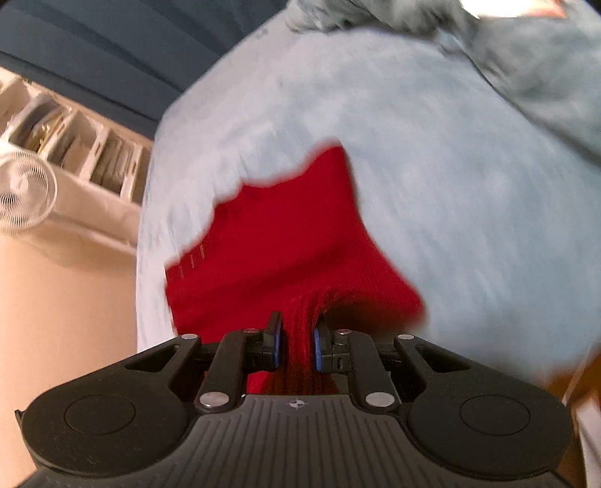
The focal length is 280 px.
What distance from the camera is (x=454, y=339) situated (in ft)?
0.878

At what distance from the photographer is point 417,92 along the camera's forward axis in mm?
397

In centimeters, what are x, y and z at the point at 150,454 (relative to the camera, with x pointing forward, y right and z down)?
(3.7, -2.7, 3.7)

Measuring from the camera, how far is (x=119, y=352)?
97.5cm

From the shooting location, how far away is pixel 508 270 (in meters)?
0.252

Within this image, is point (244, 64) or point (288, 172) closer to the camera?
point (288, 172)

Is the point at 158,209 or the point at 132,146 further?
the point at 132,146

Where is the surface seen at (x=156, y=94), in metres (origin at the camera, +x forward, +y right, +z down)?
(1.136, -0.731, -0.828)

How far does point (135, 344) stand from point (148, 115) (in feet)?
3.828

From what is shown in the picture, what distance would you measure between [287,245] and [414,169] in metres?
0.215

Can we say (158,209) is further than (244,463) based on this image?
Yes

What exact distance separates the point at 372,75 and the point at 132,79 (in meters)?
1.227

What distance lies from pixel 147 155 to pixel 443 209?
1.569 m

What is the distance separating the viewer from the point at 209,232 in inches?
21.15

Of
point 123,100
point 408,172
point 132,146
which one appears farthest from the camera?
point 132,146

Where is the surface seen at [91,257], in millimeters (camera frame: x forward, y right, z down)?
(1061, -976, 11)

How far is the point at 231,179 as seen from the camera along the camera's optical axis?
0.624 meters

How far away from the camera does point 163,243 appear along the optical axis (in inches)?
28.66

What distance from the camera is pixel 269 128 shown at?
609 millimetres

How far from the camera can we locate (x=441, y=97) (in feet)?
1.198

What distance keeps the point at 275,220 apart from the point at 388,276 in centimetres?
20.7

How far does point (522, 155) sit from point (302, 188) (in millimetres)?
340

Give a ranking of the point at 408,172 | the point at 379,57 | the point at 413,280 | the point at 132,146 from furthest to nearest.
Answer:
the point at 132,146 → the point at 379,57 → the point at 408,172 → the point at 413,280
